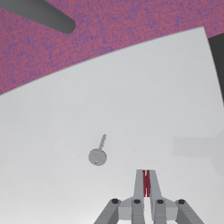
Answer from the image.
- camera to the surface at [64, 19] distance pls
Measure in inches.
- 32.8 inches
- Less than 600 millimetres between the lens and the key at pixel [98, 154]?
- yes
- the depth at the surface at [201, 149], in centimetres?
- 28.3 centimetres
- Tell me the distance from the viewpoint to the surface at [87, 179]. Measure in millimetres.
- 317 millimetres
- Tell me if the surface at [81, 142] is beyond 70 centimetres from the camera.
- no
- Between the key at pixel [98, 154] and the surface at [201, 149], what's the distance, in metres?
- 0.157 metres
